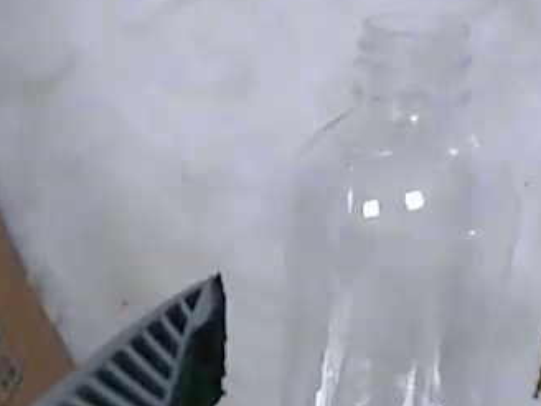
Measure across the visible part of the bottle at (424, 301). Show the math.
Physical span ≈ 4.8 cm
Opposite edges: (291, 293), (497, 306)
Span in pixels = √((497 - 291)² + (306 - 293)²) = 206 px
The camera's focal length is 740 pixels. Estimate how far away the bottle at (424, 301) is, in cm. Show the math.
Depth = focal length × physical span / span in pixels = 740 × 4.8 / 206 = 17.2 cm
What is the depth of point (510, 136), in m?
0.154
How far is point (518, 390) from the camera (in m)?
0.181
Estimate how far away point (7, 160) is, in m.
0.167
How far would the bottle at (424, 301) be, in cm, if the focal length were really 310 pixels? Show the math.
Depth = focal length × physical span / span in pixels = 310 × 4.8 / 206 = 7.2 cm
